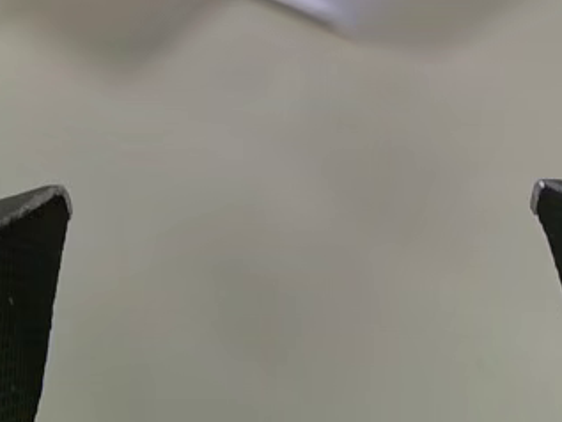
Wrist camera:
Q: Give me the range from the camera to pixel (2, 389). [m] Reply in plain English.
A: The distance between the camera and pixel (2, 389) comes out to 0.074 meters.
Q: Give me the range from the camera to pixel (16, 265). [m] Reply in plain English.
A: The distance between the camera and pixel (16, 265) comes out to 0.080 meters.
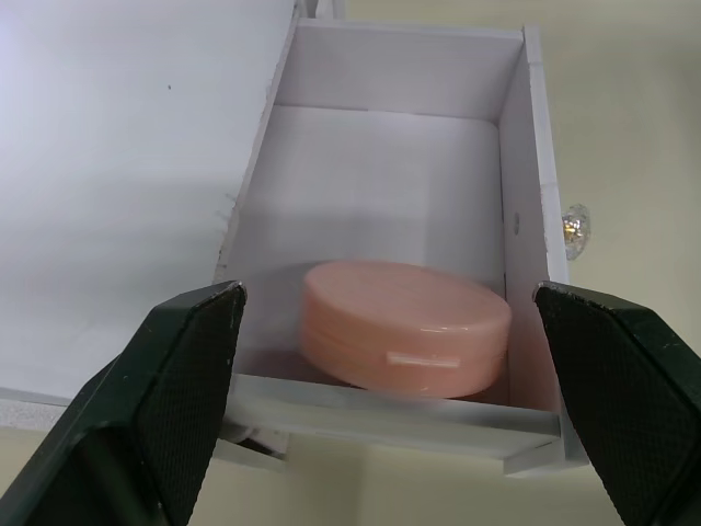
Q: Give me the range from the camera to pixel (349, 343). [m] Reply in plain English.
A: The distance between the camera and pixel (349, 343) comes out to 0.097 meters.
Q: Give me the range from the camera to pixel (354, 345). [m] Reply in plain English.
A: The distance between the camera and pixel (354, 345) comes out to 0.096 meters.
